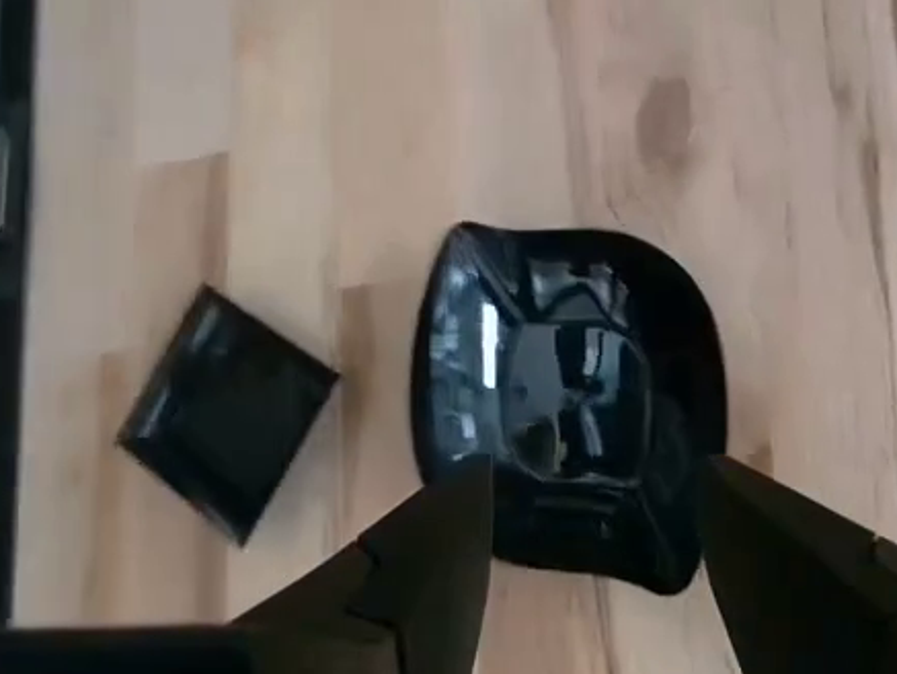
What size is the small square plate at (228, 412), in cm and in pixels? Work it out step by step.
Physical size ≈ 6.0 cm
Edge pixels: (179, 491), (271, 329)
Size in pixels = √((271 - 179)² + (491 - 329)²) = 186 px
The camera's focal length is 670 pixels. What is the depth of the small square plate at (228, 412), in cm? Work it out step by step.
Distance from the camera = focal length · physical size / size in pixels = 670 · 6.0 / 186 = 21.6 cm
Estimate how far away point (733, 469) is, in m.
0.097
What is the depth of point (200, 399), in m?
0.216
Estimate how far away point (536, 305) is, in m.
0.178
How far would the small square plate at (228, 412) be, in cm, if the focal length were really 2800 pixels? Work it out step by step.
Distance from the camera = focal length · physical size / size in pixels = 2800 · 6.0 / 186 = 90.3 cm
